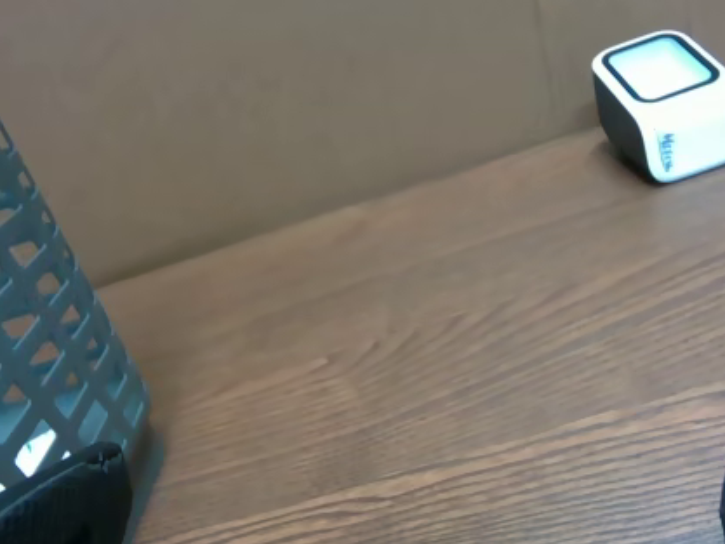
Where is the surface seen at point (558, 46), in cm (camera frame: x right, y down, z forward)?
(19.7, -22.7, 54.9)

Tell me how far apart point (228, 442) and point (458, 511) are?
169mm

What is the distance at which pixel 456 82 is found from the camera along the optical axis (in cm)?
57.2

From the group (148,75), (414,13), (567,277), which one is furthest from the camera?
(148,75)

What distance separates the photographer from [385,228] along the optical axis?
55.5 centimetres

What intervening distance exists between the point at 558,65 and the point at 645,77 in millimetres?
124

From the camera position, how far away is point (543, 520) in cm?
25.2

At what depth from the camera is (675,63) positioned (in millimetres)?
450

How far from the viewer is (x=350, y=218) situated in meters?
0.60

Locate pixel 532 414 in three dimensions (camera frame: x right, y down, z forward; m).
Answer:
(0.094, 0.079, 0.304)

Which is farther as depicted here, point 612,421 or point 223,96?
point 223,96

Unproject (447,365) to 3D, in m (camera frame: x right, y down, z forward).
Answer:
(0.055, 0.061, 0.361)

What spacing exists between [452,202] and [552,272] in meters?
0.17

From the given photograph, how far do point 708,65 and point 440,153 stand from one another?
0.27 meters

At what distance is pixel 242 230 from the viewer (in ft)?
2.19

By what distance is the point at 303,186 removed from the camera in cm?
63.7

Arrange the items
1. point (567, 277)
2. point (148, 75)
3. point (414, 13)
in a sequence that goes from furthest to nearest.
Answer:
point (148, 75) > point (414, 13) > point (567, 277)

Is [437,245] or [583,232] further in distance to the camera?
[437,245]

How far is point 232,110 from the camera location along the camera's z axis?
597 millimetres

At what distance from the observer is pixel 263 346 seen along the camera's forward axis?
45.5 cm

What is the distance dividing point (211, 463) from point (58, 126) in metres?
0.43

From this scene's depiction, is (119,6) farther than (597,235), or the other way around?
(119,6)

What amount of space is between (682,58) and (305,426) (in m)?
0.42
